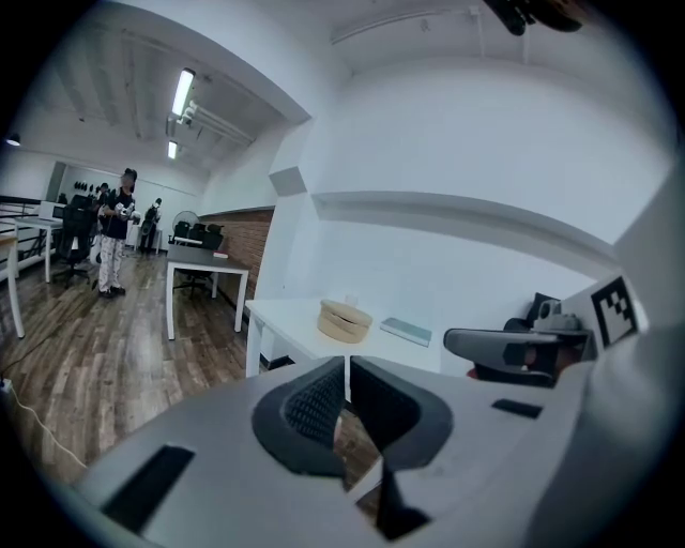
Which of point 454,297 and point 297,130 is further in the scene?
point 297,130

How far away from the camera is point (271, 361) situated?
3.935 feet

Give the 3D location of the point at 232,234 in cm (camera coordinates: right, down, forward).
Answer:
(-183.9, -63.7, 233.5)

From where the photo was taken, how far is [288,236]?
1.184 m

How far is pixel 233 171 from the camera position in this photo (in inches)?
98.31

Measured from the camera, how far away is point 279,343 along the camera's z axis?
4.065ft

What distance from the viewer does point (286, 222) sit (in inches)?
47.98

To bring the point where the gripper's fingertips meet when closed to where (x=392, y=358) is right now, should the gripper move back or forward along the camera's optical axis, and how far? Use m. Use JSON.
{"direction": "forward", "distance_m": 0.408}

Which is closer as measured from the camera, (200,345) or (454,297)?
(454,297)

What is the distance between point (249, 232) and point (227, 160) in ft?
9.882

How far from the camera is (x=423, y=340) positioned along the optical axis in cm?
67.4

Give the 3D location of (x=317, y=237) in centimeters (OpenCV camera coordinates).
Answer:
(-21.3, -29.1, 126.7)

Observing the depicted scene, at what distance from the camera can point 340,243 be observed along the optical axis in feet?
3.751

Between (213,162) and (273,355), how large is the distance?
5.604m

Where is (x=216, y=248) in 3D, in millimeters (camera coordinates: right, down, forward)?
(-2084, -402, 2238)

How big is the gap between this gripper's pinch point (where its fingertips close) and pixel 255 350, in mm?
832

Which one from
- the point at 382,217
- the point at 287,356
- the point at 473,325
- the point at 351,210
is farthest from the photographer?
the point at 287,356

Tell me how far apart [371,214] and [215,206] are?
3.648 meters

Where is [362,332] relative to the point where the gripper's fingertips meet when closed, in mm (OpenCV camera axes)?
(58, 160, 452)

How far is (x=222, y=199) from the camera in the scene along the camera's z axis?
8.593 ft

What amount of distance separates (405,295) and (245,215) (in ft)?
7.949

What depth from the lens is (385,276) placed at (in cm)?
95.7

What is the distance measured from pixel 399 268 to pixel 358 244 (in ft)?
1.060

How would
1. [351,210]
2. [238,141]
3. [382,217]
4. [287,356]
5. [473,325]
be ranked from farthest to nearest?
[238,141] > [287,356] > [351,210] > [382,217] > [473,325]

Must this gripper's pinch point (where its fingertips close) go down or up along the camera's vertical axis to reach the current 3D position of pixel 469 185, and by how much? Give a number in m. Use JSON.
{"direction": "up", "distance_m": 0.472}

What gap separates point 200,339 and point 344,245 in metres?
1.627

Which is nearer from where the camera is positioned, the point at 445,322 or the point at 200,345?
the point at 445,322
